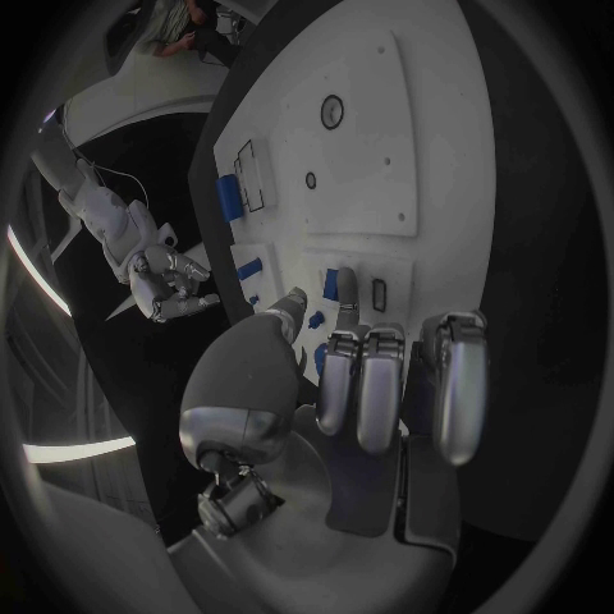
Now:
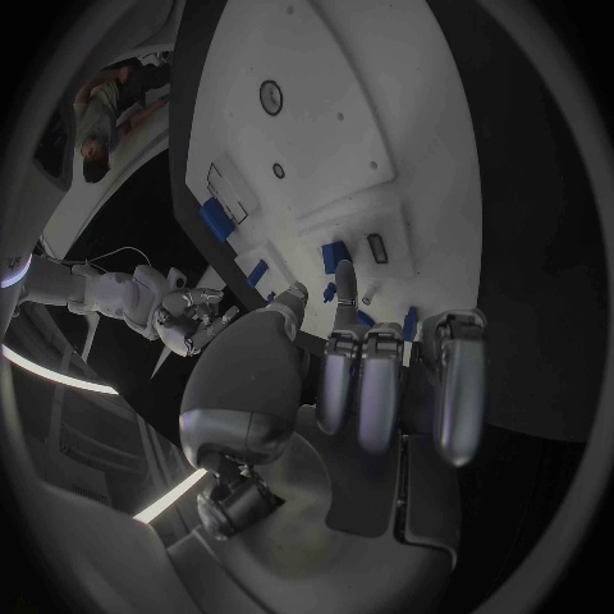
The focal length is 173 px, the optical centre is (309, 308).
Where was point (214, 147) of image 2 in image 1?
[256, 129]
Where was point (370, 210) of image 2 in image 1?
[383, 256]
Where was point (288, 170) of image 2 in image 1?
[320, 185]
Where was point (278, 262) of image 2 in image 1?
[274, 269]
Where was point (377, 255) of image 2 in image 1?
[377, 301]
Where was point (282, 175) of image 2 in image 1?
[312, 186]
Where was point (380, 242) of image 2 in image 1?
[383, 290]
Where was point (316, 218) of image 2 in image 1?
[328, 242]
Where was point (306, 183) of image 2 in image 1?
[333, 204]
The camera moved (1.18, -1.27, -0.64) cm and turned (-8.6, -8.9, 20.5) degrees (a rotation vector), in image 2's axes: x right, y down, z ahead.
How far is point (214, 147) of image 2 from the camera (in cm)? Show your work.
Same point in image 1: (256, 129)
Lens distortion: too large to triangulate
Depth by eye ≈ 15.0 cm
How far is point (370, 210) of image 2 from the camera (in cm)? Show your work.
Same point in image 1: (383, 256)
Lens distortion: too large to triangulate
Depth by eye ≈ 11.1 cm
